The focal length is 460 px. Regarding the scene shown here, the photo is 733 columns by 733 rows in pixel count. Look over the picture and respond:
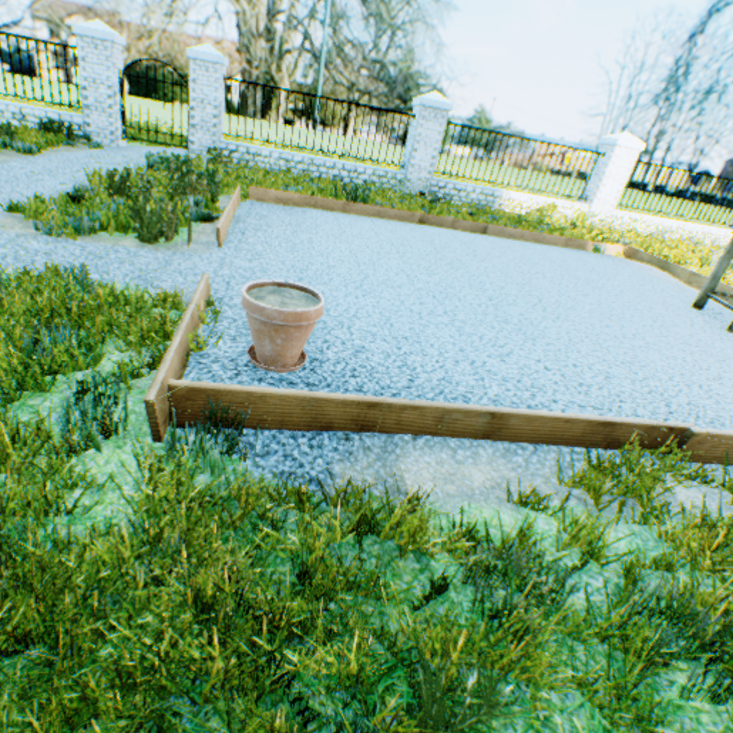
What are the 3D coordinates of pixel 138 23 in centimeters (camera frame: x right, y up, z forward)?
(-2602, 3900, 5078)

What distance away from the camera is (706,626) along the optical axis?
1895mm

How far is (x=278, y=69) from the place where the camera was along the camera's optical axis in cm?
5711

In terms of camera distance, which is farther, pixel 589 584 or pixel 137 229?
pixel 137 229

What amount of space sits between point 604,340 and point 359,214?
521cm

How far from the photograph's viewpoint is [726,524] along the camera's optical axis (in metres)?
2.48

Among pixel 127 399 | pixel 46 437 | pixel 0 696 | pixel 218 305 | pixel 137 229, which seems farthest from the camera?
pixel 137 229

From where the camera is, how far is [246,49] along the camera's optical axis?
55125mm

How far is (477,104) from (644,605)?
68.5 meters

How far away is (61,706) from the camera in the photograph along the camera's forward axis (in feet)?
3.79

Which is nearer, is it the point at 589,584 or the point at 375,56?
the point at 589,584

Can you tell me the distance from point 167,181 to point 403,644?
8161 mm

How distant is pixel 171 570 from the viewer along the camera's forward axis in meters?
1.53

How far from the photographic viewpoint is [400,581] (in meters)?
1.85

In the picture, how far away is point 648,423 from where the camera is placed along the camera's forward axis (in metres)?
2.85

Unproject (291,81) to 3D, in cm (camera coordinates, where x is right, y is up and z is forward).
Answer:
(-981, 3640, 5821)

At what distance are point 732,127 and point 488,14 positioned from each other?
30141 millimetres

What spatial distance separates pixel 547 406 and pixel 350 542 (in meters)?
1.82

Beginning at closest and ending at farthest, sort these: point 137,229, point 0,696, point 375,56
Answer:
point 0,696 → point 137,229 → point 375,56

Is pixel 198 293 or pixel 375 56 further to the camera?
pixel 375 56

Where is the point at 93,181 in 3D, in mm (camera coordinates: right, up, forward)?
(-4196, 2830, 6764)

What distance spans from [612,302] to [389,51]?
210 ft

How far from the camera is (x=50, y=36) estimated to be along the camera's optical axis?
158ft
